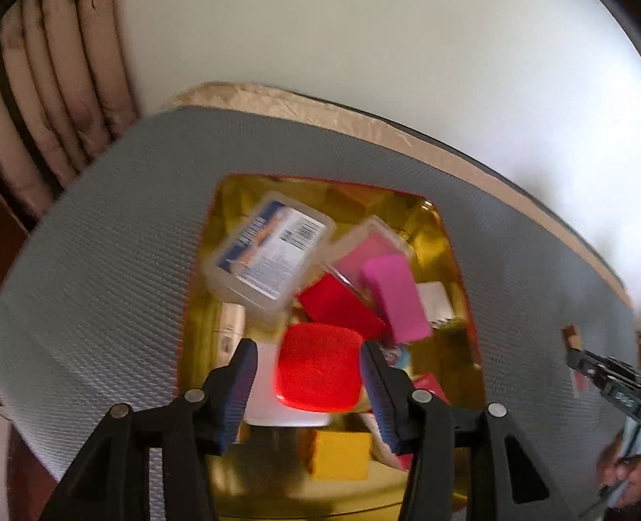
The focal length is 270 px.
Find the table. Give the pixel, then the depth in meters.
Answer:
(110, 252), 0.183 meters

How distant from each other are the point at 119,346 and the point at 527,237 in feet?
1.591

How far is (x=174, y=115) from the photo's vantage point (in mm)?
304

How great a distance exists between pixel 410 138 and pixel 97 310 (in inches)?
16.98

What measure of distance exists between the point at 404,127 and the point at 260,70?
0.255 meters

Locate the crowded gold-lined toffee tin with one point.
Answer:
[466,322]

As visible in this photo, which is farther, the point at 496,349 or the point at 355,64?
the point at 355,64

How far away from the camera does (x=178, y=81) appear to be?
391mm

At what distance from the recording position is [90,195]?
0.209 m

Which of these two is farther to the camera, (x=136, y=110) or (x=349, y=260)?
(x=136, y=110)

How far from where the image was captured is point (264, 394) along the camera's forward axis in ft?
0.420

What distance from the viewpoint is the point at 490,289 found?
0.233m

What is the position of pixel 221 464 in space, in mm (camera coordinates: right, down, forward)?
(-62, 131, 123)

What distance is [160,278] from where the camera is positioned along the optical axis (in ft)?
0.596

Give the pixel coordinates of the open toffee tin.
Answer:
[450,244]

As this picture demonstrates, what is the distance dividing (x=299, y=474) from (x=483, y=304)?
220 mm

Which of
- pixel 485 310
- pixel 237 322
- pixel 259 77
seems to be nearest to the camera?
pixel 237 322

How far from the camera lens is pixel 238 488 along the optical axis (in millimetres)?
116

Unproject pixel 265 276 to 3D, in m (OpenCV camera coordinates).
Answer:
(-0.034, 0.009, 0.159)

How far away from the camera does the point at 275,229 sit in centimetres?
17.7

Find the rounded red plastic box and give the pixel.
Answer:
(319, 366)
